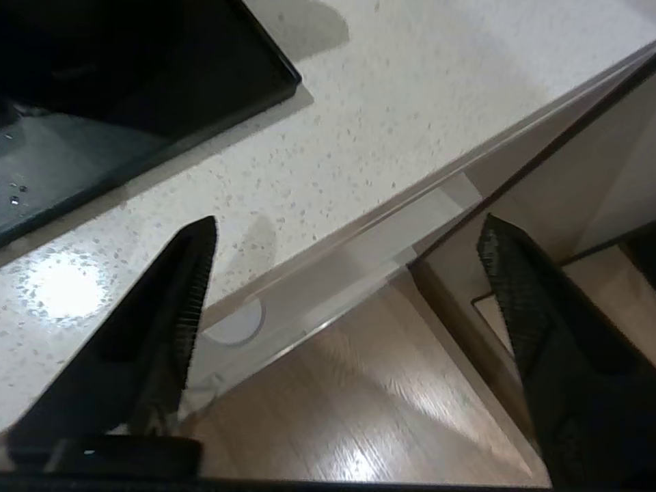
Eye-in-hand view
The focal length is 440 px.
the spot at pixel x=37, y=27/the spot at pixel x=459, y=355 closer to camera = the spot at pixel x=37, y=27
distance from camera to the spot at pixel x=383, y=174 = 0.302 m
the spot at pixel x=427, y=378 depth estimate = 1.099 m
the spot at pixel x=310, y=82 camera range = 0.318 m
